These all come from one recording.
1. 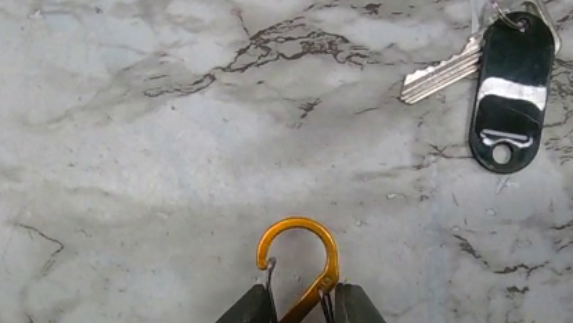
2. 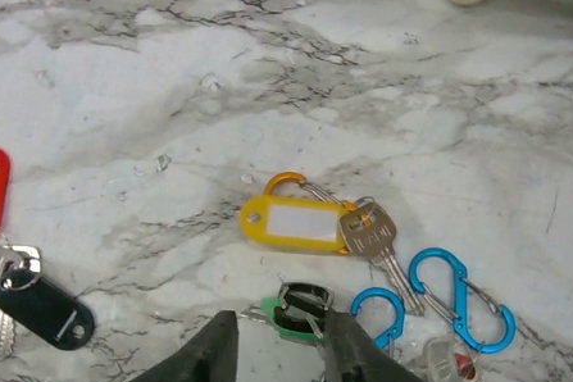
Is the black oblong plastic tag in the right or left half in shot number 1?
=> right
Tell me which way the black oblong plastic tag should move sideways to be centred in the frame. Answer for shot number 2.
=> right
